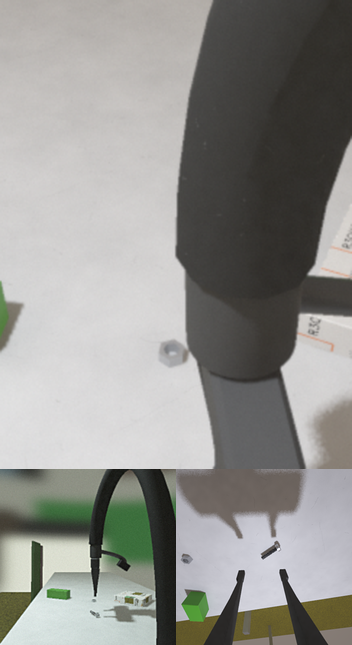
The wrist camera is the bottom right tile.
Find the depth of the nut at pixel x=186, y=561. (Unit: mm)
about 173 millimetres

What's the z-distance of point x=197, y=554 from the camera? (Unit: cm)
about 17.1 centimetres

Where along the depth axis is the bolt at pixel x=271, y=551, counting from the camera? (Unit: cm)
about 16.7 centimetres

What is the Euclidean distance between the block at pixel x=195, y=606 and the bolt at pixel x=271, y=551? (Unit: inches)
about 9.4 inches

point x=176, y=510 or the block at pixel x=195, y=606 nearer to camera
point x=176, y=510

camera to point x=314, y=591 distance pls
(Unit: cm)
about 26.9 centimetres

